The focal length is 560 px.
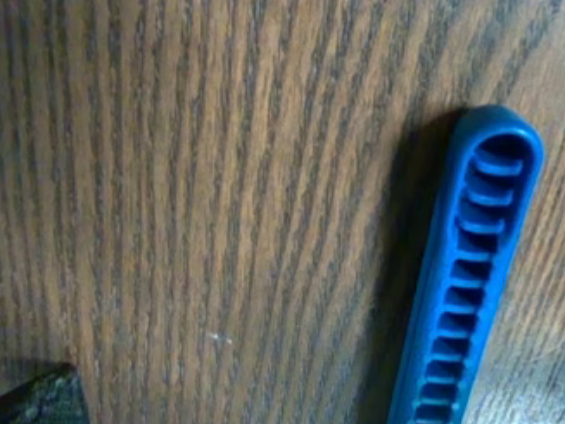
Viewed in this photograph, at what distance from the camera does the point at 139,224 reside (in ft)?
0.287

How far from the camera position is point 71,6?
0.241ft

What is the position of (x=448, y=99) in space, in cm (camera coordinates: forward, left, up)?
(7.4, -2.3, 1.5)

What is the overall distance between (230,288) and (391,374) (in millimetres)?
32

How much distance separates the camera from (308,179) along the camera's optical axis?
0.267 feet

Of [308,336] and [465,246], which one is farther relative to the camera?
[308,336]

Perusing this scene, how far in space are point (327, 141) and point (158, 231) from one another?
0.096 ft

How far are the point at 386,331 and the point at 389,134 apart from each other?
3.4 cm

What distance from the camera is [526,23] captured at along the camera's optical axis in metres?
0.069

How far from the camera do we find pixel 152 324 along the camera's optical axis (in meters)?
0.096

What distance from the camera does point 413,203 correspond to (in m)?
0.081

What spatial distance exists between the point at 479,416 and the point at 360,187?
0.051 meters

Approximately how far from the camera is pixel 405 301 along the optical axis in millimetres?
89

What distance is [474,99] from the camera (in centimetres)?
7.4

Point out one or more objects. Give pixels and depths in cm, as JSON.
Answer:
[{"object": "blue ridged handle", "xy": [462, 298], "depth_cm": 7.7}]

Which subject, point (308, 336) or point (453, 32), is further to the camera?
point (308, 336)

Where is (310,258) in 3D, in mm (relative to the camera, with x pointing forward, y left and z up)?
(87, -5, -7)
